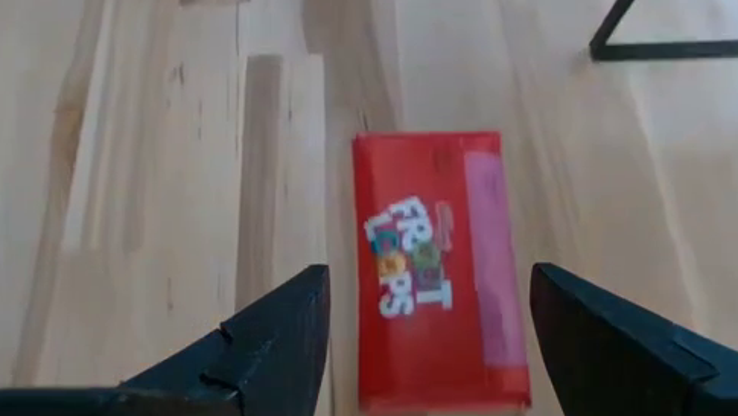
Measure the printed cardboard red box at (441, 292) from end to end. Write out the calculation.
Real size ≈ 6.9 cm
Opposite edges: (437, 132), (444, 408)
Size in the image = √((444 - 437)² + (408 - 132)²) = 276 px
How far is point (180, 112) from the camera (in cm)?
27.4
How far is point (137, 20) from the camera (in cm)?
29.5
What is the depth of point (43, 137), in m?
0.27
